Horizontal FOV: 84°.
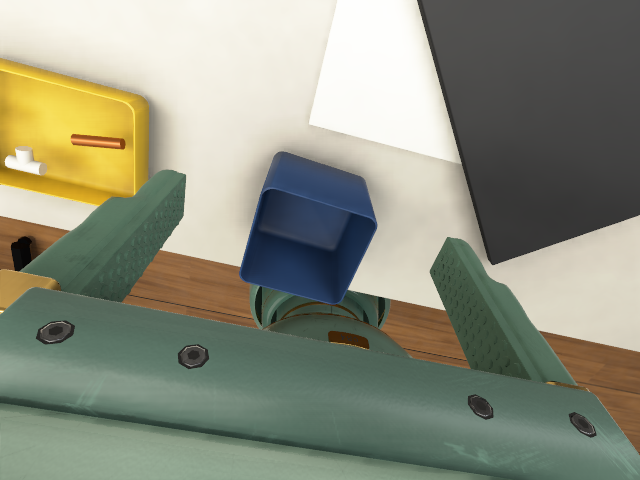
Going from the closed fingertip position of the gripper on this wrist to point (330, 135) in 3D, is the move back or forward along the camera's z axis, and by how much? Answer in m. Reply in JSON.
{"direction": "forward", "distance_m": 0.199}

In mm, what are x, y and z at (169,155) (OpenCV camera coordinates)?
(-153, -86, 363)

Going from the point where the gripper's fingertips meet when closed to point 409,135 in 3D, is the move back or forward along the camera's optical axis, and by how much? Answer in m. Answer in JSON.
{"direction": "forward", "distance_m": 0.196}

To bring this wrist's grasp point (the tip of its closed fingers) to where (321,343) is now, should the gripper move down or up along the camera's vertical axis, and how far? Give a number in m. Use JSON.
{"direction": "down", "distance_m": 0.025}

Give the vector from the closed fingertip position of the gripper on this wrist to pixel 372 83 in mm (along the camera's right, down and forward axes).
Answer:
(49, -136, 171)

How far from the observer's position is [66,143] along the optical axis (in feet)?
1.16

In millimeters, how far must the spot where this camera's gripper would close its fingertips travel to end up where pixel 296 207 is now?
241

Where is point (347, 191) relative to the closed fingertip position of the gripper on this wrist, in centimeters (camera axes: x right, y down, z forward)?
(2.6, -3.8, 16.8)

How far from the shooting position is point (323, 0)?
294mm

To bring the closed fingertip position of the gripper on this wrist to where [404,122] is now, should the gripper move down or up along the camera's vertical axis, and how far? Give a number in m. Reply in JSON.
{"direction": "up", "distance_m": 0.107}

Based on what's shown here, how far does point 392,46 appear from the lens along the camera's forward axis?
0.31 metres

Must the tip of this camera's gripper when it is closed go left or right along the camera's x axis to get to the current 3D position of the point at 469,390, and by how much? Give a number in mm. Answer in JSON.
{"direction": "right", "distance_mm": 29}

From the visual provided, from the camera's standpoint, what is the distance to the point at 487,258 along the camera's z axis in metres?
0.43

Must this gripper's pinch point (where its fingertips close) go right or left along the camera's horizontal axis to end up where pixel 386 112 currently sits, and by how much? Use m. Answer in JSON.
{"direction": "right", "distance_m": 0.064}

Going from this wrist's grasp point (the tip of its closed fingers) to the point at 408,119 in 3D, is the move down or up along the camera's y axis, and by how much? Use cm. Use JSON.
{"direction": "up", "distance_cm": 10.9}

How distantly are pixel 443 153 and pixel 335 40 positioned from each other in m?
0.15

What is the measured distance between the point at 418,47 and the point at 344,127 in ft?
0.30

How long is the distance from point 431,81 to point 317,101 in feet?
0.34

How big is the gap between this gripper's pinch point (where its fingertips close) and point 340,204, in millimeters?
142

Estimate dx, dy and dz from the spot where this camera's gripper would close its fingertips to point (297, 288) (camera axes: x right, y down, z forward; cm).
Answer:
(-2.0, 5.2, 18.9)
